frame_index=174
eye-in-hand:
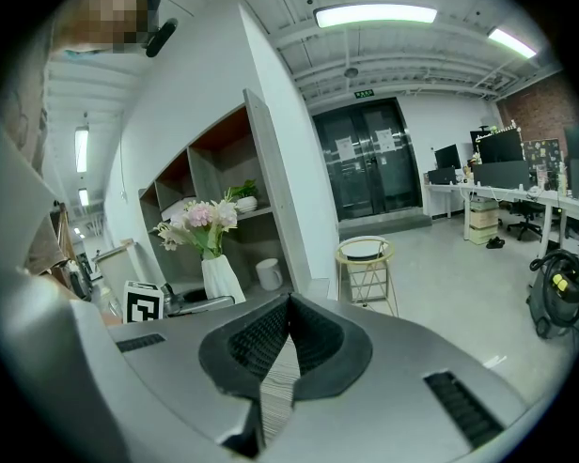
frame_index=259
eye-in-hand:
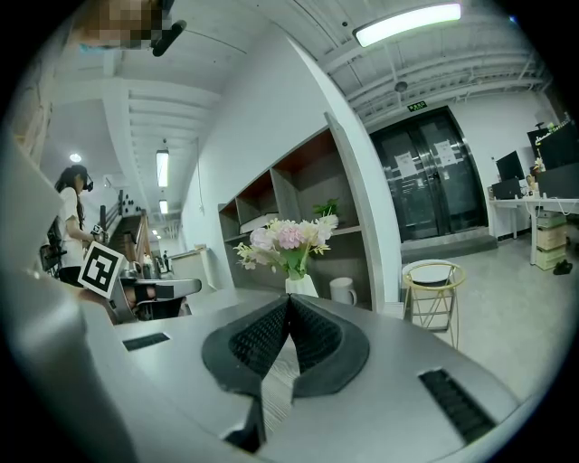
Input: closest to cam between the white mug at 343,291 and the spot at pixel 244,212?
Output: The white mug at 343,291
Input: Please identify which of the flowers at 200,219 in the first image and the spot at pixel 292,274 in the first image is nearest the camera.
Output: The flowers at 200,219 in the first image
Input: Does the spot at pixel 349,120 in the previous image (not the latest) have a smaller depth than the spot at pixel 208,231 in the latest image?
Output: No
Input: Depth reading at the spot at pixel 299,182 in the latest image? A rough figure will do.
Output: 55 cm
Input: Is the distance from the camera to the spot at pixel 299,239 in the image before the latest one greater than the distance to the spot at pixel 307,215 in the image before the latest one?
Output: No
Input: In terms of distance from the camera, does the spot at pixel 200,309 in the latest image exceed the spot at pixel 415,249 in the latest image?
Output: No
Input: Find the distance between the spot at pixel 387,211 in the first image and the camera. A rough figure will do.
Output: 279 cm
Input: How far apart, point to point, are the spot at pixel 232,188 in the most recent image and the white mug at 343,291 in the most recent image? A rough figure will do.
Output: 98 cm
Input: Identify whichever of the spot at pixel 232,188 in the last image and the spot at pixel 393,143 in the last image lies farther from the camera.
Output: The spot at pixel 393,143 in the last image
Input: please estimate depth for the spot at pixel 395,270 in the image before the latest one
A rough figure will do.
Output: 143 cm
